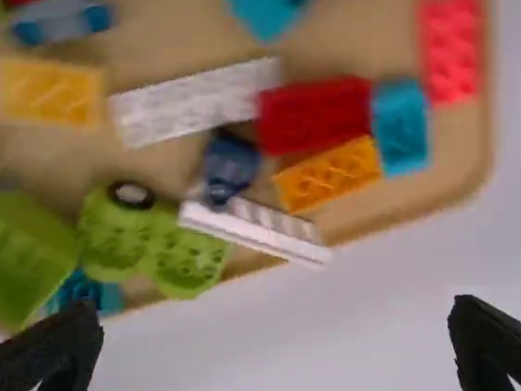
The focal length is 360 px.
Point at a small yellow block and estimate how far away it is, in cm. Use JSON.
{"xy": [340, 171], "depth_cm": 22.8}
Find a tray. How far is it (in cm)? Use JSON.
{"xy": [177, 30], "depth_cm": 20.3}
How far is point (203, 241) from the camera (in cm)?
23.7
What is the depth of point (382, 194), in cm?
26.6
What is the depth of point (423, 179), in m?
0.266
